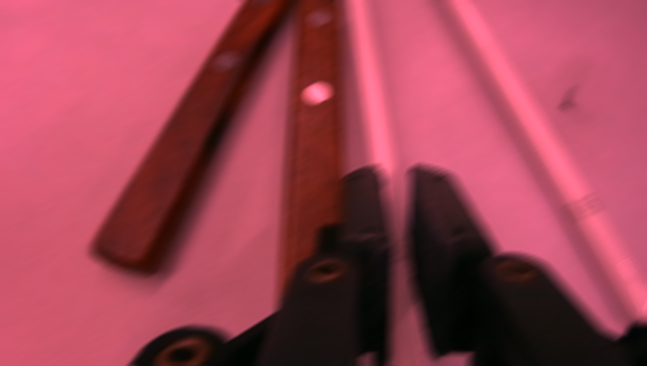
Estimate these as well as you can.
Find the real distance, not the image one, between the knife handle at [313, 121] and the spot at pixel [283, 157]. 1.5 cm.
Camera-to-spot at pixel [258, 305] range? 10.9 cm.
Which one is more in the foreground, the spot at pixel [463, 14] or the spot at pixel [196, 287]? The spot at pixel [196, 287].
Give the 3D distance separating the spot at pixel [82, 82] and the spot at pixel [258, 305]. 8.9 cm.
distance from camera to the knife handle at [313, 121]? 11.6 cm.
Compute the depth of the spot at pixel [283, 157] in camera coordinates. 12.5 cm.
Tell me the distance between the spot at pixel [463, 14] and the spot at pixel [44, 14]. 14.0 cm.
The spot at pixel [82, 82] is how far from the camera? 13.7 cm.
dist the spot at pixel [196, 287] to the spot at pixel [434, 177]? 6.5 cm.
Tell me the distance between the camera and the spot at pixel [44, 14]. 14.7 cm.
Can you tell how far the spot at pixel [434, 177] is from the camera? 9.2 cm.
